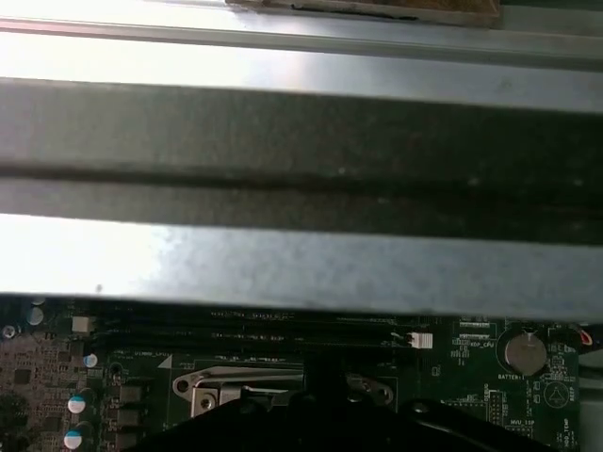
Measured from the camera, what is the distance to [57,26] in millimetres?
214

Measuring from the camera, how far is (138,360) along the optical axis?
0.569ft

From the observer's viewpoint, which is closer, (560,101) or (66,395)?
(66,395)

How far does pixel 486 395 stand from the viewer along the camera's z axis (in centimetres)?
17.7

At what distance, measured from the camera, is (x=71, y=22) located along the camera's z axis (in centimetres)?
21.4

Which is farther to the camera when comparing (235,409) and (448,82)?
(448,82)

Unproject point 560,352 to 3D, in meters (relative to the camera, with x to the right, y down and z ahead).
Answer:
(0.127, 0.060, 0.180)

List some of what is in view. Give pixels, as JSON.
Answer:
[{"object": "case wall", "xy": [301, 131]}]

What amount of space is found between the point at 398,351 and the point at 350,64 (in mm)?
160

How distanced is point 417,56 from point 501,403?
191 mm

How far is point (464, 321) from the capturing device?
18.0cm

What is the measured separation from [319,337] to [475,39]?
19.3cm

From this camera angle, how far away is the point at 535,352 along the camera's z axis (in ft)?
0.572

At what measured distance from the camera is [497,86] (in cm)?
21.7

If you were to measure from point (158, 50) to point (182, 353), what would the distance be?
0.169m

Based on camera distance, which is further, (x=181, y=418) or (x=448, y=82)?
(x=448, y=82)

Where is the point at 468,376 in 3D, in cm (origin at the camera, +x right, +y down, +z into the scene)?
(8.1, 7.0, 17.8)

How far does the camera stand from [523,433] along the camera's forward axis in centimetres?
17.6
